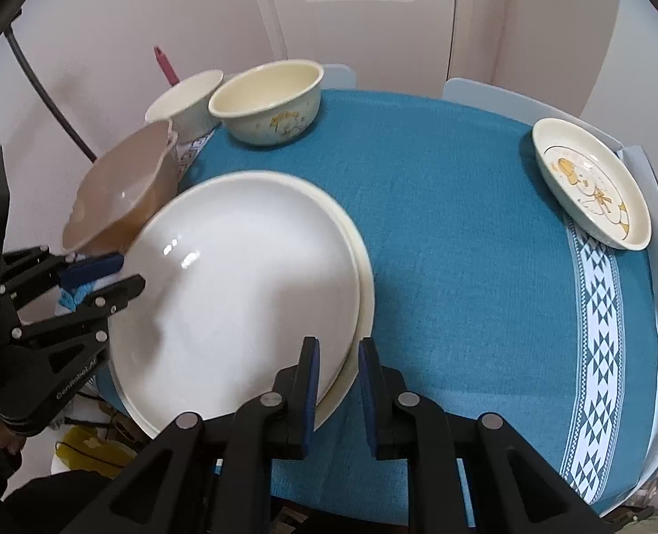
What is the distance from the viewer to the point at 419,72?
960mm

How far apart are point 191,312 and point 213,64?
3.373 ft

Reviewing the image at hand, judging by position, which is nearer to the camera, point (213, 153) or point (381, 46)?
point (213, 153)

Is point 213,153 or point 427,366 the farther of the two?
point 213,153

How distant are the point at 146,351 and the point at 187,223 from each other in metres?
0.100

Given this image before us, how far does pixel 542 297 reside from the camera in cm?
16.4

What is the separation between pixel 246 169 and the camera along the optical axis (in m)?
0.246

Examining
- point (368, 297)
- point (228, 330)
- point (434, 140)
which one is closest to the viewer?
point (368, 297)

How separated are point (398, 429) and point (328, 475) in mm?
111

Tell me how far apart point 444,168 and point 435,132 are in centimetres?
5.8

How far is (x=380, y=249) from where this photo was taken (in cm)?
19.1

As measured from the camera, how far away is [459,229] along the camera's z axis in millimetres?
194

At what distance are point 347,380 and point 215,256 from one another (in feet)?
0.440

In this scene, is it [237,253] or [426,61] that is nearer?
[237,253]

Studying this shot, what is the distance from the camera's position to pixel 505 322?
0.160 metres

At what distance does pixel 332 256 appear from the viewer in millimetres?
163

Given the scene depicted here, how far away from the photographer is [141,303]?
0.575 ft

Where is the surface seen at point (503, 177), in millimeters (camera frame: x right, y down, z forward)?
(167, -88, 219)

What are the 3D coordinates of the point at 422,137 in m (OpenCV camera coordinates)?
(0.093, -0.131, 0.246)

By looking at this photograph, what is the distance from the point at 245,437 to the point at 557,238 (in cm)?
26.9

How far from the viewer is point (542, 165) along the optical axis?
0.634 feet

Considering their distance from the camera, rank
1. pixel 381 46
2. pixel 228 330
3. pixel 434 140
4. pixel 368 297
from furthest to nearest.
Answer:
pixel 381 46 → pixel 434 140 → pixel 228 330 → pixel 368 297

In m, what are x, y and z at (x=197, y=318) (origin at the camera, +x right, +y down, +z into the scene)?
(-0.096, 0.036, 0.183)
